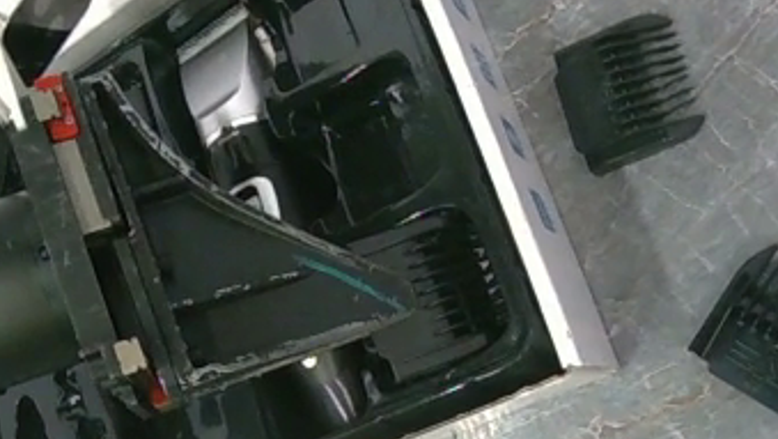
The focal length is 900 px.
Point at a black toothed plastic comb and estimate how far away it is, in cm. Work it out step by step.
Position in the image: (625, 88)
Edge pixels: (602, 32), (651, 154)
Size in the image = √((651 − 602)² + (154 − 32)²) = 131 px
Physical size ≈ 4.9 cm
Depth = focal length × physical size / size in the image = 900 × 4.9 / 131 = 33.7 cm
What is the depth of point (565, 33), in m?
0.34
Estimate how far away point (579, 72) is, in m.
0.33
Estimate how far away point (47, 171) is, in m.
0.25
